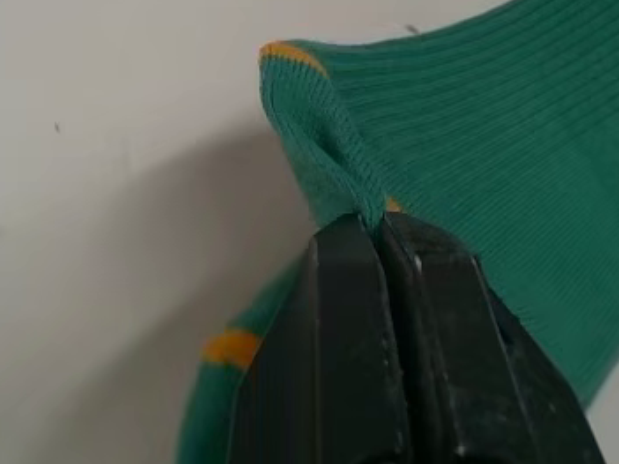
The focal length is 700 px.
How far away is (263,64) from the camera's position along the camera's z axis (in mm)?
103

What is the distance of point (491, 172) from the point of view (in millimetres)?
150

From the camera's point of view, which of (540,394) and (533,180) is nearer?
(540,394)

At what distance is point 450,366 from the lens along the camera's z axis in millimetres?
64

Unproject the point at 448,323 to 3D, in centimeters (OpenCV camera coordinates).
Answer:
(1.3, 0.9, 6.8)

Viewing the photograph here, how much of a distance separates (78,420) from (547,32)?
0.124 metres

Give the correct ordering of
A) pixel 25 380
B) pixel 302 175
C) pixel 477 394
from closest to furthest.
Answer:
pixel 477 394, pixel 302 175, pixel 25 380

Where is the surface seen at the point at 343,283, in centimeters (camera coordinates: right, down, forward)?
(0.3, 0.5, 7.3)

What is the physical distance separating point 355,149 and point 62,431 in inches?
2.98

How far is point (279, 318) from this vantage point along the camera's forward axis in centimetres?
7.2

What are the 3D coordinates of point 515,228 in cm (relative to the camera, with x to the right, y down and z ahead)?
(4.6, -0.1, 15.7)

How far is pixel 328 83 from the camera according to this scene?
10.2 cm

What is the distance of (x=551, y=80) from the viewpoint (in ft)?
0.503

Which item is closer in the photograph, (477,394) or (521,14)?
(477,394)

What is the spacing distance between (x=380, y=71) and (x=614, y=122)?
7.1cm

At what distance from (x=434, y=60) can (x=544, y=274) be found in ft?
0.196

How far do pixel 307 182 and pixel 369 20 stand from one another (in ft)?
0.445

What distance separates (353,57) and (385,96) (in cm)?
1.1

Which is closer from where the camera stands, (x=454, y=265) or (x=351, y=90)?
(x=454, y=265)

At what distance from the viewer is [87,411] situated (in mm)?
134

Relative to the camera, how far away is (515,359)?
6.7cm

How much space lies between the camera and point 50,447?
0.423 ft

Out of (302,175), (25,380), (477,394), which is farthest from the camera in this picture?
(25,380)
